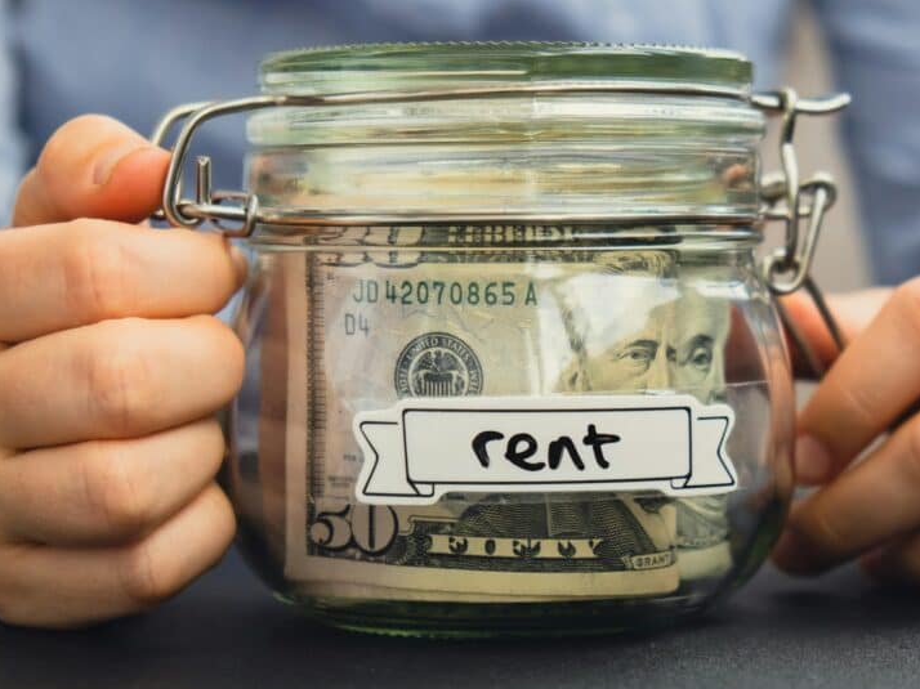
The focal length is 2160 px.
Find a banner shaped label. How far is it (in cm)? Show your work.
Location: (543, 447)
Endpoints: (361, 447), (726, 439)
Size in pixels = √((726 - 361)² + (447 - 439)²) = 365 px
True size ≈ 6.3 cm
Depth = focal length · true size / size in pixels = 2160 · 6.3 / 365 = 37.3 cm
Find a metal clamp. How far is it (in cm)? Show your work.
Location: (773, 192)
Endpoints: (151, 139), (831, 197)
Size in pixels = √((831 - 151)² + (197 - 139)²) = 682 px
True size ≈ 13.5 cm
Depth = focal length · true size / size in pixels = 2160 · 13.5 / 682 = 42.8 cm
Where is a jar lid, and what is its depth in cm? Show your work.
Location: (498, 65)
Endpoints: (260, 70), (751, 65)
Size in pixels = √((751 - 260)² + (70 - 65)²) = 491 px
True size ≈ 8.8 cm
Depth = focal length · true size / size in pixels = 2160 · 8.8 / 491 = 38.7 cm
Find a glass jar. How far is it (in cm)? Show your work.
Location: (510, 332)
Endpoints: (505, 48), (516, 629)
Size in pixels = √((516 - 505)² + (629 - 48)²) = 581 px
True size ≈ 10.4 cm
Depth = focal length · true size / size in pixels = 2160 · 10.4 / 581 = 38.7 cm
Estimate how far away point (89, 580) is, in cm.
40.5
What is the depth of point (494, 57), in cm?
38.2
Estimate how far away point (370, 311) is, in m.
0.383
